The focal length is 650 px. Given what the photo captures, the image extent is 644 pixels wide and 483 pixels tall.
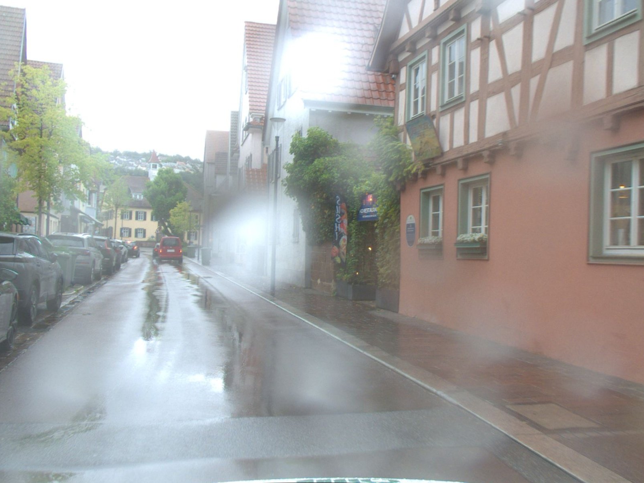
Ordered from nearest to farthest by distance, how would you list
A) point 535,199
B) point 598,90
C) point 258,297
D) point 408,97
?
point 598,90 < point 535,199 < point 408,97 < point 258,297

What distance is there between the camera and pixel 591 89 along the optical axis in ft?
26.1

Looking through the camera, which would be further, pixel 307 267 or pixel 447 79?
pixel 307 267

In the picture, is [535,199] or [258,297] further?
[258,297]

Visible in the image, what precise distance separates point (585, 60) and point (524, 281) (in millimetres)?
3026

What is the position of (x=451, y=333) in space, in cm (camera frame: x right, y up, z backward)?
(213, -145, -1073)

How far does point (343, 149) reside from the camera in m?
19.4

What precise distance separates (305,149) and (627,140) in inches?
480

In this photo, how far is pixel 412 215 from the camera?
44.0 feet

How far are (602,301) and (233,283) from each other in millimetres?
17395

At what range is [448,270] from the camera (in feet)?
38.7

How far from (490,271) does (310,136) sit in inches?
388

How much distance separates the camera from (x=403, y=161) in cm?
1310

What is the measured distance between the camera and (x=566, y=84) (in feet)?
27.7

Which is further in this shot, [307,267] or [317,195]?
[307,267]

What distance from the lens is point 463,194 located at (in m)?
11.4

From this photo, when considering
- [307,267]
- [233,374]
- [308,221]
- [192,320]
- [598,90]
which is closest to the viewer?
[233,374]

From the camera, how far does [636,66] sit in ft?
24.0

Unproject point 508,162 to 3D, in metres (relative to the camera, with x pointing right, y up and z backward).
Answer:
(2.84, 1.15, -9.94)

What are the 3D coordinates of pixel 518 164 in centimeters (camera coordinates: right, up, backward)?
(292, 109, -970)

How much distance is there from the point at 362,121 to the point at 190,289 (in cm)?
774

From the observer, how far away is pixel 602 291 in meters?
7.88

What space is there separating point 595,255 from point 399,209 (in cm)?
638
